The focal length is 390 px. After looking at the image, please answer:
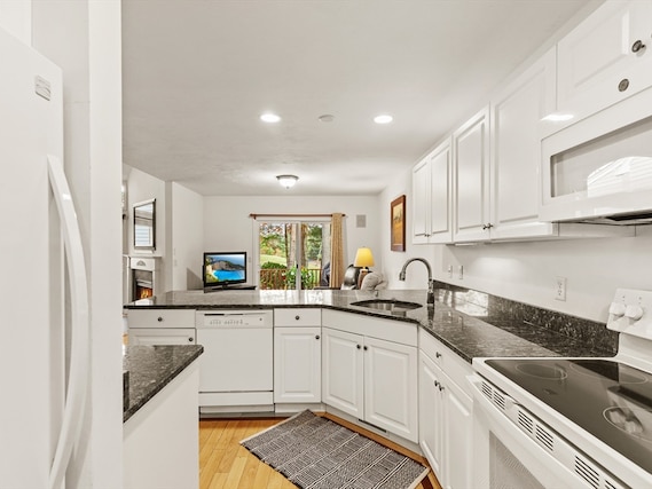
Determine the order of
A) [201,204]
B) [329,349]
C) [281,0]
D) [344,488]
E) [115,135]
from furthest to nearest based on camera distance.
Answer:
[201,204] > [329,349] > [344,488] > [281,0] > [115,135]

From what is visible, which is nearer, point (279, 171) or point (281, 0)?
point (281, 0)

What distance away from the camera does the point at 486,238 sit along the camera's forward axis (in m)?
2.04

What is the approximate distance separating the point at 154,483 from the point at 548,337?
1.73 meters

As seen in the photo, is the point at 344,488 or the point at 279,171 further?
the point at 279,171

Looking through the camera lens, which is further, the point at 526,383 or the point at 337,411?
the point at 337,411

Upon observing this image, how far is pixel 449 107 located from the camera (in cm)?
281

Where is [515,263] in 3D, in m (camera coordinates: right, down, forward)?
(1.14, 0.12, 2.34)

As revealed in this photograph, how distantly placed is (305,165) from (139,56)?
9.10ft

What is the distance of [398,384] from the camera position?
245 cm

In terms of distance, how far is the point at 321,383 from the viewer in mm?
3004

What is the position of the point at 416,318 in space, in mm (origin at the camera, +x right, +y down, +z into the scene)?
(545, 450, 2336)

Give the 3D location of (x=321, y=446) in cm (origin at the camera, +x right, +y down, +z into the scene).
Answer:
(-3, 133, 255)

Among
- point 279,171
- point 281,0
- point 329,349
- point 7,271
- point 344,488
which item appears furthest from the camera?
point 279,171

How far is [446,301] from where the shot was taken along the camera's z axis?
3306 millimetres

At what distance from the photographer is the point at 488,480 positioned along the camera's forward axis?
1292 mm

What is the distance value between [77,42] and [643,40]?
141 centimetres

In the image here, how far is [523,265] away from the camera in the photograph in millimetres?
2253

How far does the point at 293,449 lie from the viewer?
252 cm

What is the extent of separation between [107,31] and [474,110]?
101 inches

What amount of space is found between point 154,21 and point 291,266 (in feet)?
19.8

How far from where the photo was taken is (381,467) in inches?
90.6

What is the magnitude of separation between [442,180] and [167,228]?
176 inches
